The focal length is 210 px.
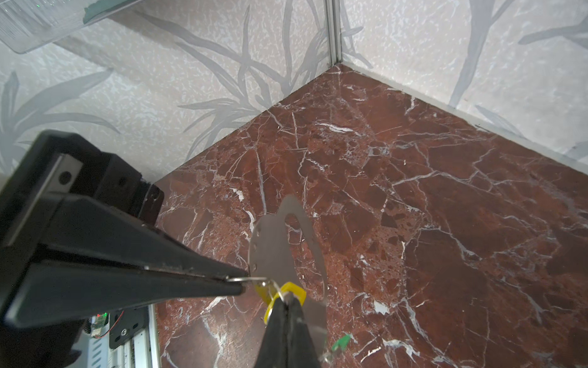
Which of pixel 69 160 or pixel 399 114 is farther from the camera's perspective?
pixel 399 114

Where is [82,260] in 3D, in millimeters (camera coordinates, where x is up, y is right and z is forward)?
(-29, -86, 81)

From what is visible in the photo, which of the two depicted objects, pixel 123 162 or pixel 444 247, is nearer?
pixel 123 162

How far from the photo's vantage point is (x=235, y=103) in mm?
655

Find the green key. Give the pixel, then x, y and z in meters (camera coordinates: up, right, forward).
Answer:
[340,341], at (-0.200, 0.063, 0.289)

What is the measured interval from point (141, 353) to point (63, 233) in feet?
1.34

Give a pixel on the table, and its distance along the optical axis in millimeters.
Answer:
[414, 191], 394 millimeters

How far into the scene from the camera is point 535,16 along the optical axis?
13.26 inches

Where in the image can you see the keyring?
[274, 250]

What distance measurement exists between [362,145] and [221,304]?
16.26 inches

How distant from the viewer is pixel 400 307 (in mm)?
305

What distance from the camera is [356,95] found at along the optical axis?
1.914ft

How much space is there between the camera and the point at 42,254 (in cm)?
7.6

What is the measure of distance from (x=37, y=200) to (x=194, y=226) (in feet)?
1.36

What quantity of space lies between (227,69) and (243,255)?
18.78 inches

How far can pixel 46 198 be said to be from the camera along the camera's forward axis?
3.21 inches

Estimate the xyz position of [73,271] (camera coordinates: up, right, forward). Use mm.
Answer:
(-31, -83, 75)

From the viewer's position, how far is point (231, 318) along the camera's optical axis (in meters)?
0.35

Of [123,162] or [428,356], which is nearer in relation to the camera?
[123,162]

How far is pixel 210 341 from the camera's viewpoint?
1.097ft
